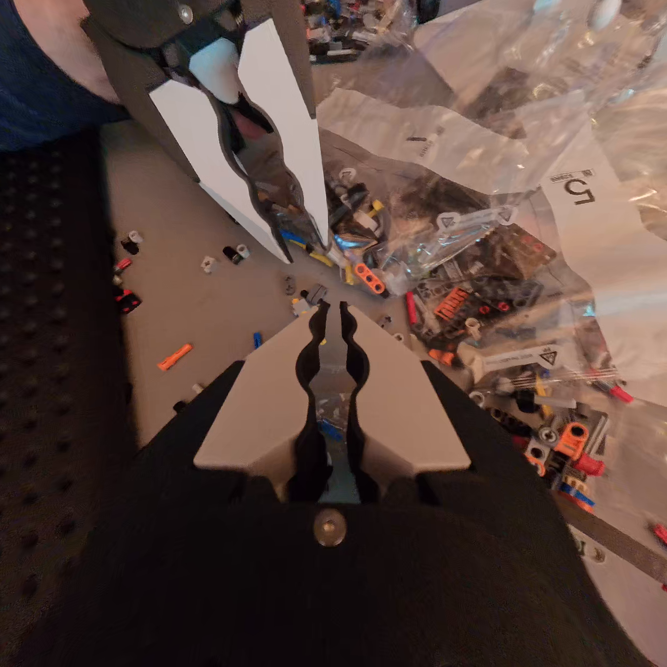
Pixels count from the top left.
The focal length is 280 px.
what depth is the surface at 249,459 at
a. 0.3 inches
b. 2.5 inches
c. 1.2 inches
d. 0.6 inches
b. 2.5 inches
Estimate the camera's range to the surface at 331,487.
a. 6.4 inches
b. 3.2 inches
a. 6.4 inches
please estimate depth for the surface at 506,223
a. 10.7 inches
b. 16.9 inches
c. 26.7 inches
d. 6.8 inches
d. 6.8 inches
